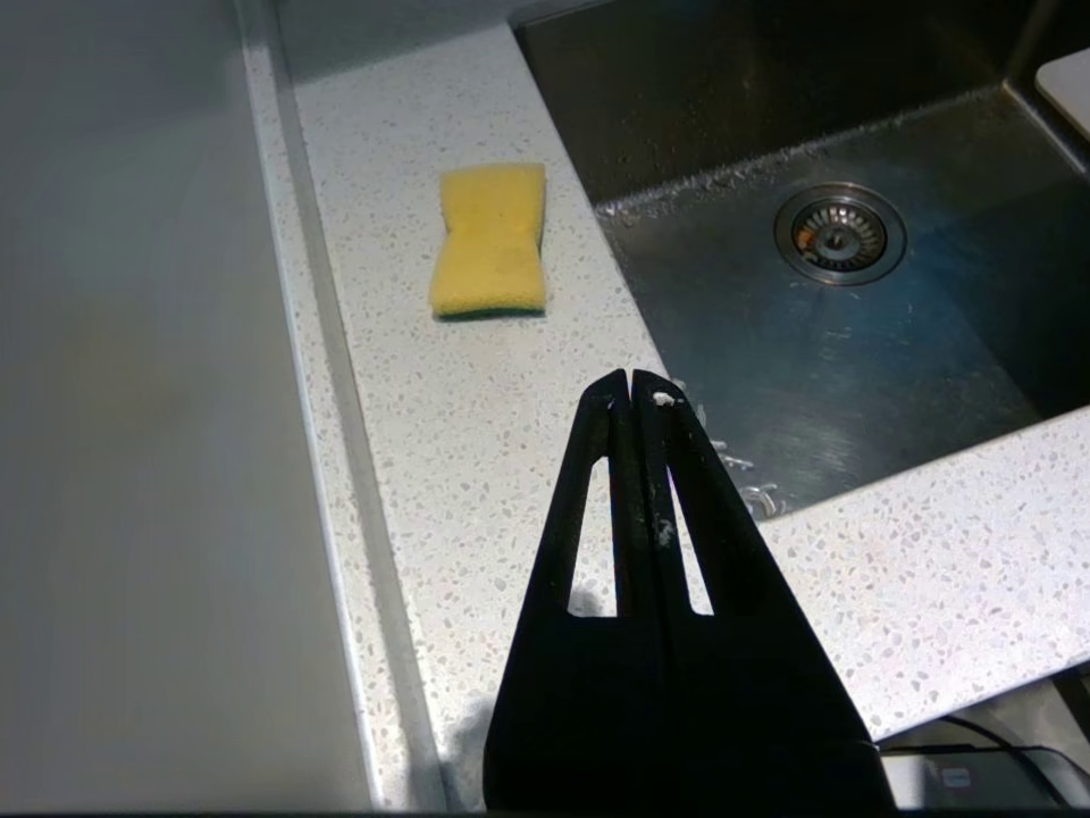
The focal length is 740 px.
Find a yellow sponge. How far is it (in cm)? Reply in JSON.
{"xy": [493, 194], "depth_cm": 42.1}
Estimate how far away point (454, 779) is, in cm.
30.5
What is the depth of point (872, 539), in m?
0.33
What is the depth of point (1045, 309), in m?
0.59
